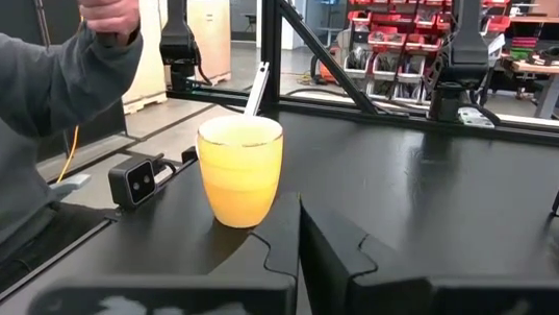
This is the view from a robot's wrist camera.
Question: What is the true 3D distance from the grey sleeve at (x=62, y=86) to the spot at (x=93, y=173)? Use a full sentence.
Answer: The grey sleeve at (x=62, y=86) and the spot at (x=93, y=173) are 1.87 m apart.

Question: What is the distance between the spot at (x=61, y=126) and the spot at (x=557, y=234), measured point to point? Use a full sentence.
Answer: The estimated distance from the spot at (x=557, y=234) to the spot at (x=61, y=126) is 0.71 m.

Question: distance camera the grey sleeve at (x=62, y=86)
Use a full sentence.
Answer: From the lens, the grey sleeve at (x=62, y=86) is about 0.50 m away.

Question: Checking: how far is the spot at (x=410, y=22) from my camera right now? Use a full sentence.
Answer: Along the camera's viewing axis, the spot at (x=410, y=22) is 1.99 m out.

Question: Estimate the camera's range to the spot at (x=61, y=126). Use a full sentence.
Answer: In camera coordinates, the spot at (x=61, y=126) has a depth of 0.56 m.

Question: When you look at this picture and think about how far things are from the camera, which would you say is nearer, the spot at (x=93, y=173) or the spot at (x=173, y=151)? Use a full sentence.
Answer: Between the spot at (x=93, y=173) and the spot at (x=173, y=151), the one closer to the camera is the spot at (x=93, y=173).

Question: Depth of the spot at (x=557, y=234) from the viewer? Use a full sentence.
Answer: The estimated depth of the spot at (x=557, y=234) from the camera is 0.38 m.

